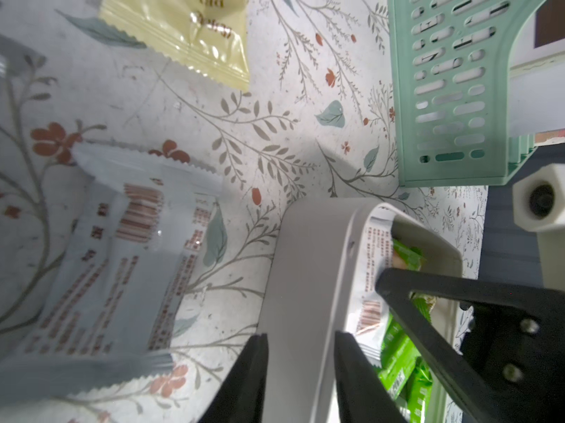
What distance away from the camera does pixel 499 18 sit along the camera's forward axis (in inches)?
6.55

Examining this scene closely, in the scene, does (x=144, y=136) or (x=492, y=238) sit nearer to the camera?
(x=144, y=136)

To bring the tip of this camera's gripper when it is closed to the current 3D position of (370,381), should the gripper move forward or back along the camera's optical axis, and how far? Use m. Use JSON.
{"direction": "back", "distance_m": 0.029}

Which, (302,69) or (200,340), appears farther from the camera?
(302,69)

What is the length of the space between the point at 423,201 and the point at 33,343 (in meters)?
0.341

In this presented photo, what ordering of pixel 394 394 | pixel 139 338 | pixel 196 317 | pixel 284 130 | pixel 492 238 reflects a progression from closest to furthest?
pixel 139 338 → pixel 196 317 → pixel 284 130 → pixel 394 394 → pixel 492 238

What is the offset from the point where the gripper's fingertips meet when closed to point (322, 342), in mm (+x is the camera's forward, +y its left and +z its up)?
(13, -12, -6)

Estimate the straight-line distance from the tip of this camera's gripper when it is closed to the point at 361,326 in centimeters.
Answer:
5.1

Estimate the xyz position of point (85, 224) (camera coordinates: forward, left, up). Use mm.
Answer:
(92, 72, -4)

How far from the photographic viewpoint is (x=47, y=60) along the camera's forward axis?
3.40 inches

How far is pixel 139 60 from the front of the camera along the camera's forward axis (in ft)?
0.337

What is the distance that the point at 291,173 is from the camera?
0.513 ft

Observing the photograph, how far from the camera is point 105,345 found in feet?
0.281

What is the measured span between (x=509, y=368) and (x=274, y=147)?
0.160m

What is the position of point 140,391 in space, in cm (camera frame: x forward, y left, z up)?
(10.9, 6.2, -7.4)

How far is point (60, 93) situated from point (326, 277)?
0.408 ft

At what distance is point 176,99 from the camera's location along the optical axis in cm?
11.2

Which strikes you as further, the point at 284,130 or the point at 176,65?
the point at 284,130

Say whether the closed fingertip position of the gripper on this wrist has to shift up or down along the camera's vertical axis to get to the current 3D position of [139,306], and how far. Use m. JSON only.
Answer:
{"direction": "up", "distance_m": 0.018}

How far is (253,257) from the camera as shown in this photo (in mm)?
141

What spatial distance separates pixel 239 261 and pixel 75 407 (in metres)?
0.081

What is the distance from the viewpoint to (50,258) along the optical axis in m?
0.090

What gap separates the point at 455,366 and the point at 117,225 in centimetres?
15.8

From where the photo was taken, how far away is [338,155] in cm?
18.5

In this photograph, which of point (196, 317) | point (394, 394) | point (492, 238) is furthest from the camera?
point (492, 238)

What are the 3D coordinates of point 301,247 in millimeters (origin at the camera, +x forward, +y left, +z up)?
(134, -11, -19)

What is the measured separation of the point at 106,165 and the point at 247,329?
0.105 meters
